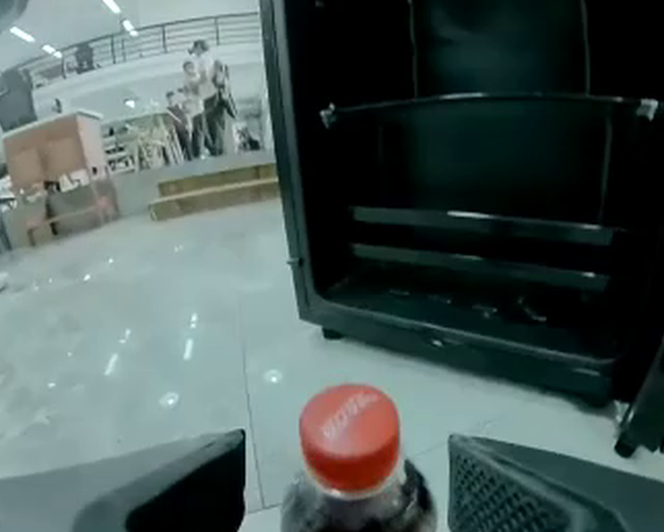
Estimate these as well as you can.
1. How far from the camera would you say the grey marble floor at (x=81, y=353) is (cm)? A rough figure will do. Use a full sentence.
From where the picture was taken, the grey marble floor at (x=81, y=353) is about 41 cm away.
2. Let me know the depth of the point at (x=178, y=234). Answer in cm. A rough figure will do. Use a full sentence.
The point at (x=178, y=234) has a depth from the camera of 117 cm.
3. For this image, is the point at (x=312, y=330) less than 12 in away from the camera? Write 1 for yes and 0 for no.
0
